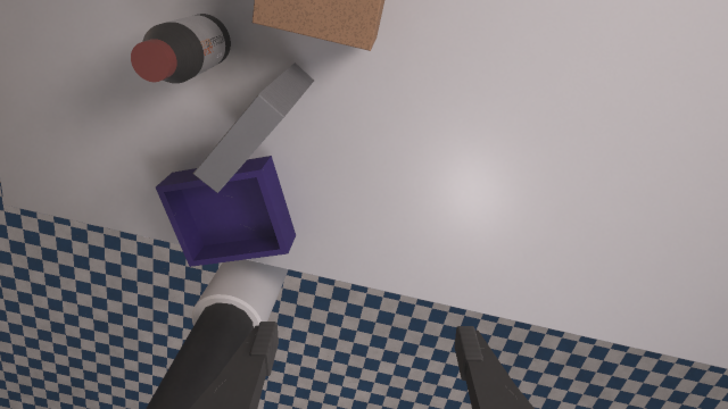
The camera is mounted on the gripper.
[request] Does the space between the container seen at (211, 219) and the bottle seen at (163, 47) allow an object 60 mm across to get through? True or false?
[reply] True.
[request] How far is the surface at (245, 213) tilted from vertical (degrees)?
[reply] 90
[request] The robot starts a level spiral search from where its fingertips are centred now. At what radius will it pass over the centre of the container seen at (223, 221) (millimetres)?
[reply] 222
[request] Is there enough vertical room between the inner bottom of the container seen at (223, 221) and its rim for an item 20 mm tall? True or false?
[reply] True.
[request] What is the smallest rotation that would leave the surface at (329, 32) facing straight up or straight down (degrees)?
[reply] 0
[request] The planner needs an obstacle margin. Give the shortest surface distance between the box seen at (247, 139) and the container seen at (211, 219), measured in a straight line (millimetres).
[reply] 16
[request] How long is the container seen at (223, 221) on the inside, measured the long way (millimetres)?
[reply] 102
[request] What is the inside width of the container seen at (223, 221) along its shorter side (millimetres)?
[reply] 85
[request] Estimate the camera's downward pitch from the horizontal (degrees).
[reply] 63
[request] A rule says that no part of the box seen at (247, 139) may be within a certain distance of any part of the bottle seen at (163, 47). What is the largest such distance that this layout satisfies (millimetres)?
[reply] 52
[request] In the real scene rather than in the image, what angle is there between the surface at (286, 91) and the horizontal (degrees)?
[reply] 90
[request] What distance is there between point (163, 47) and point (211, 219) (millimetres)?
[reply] 230
